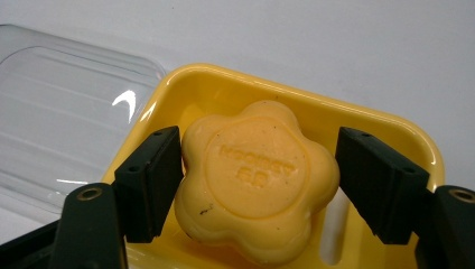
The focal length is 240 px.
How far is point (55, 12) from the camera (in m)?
0.191
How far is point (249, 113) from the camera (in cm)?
10.0
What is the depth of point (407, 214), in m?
0.067
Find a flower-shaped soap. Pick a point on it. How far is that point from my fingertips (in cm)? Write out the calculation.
Where the fingertips would meet: pixel (256, 148), depth: about 11.2 cm
Flower-shaped soap: pixel (261, 181), depth: about 8.5 cm
Forward = object depth - fingertip depth = 8.5 - 11.2 = -2.7 cm
Right of the fingertips: about 0.0 cm
Down from the fingertips: about 1.0 cm
Distance = sqrt(forward^2 + right^2 + down^2) = sqrt((-2.7)^2 + 0.0^2 + 1.0^2) = 2.9 cm
